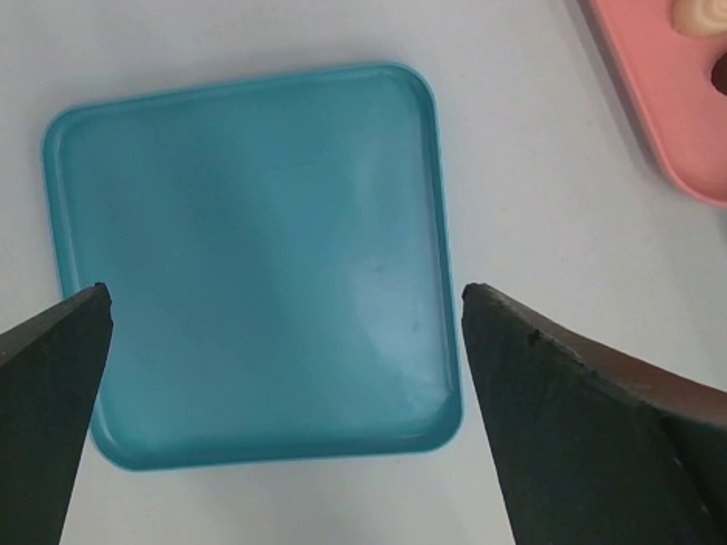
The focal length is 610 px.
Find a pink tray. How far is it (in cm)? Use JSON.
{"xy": [718, 143], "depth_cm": 26.7}
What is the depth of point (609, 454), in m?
0.081
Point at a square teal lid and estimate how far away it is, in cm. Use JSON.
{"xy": [257, 221], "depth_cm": 29.5}
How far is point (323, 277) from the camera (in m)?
0.297
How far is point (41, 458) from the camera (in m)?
0.108
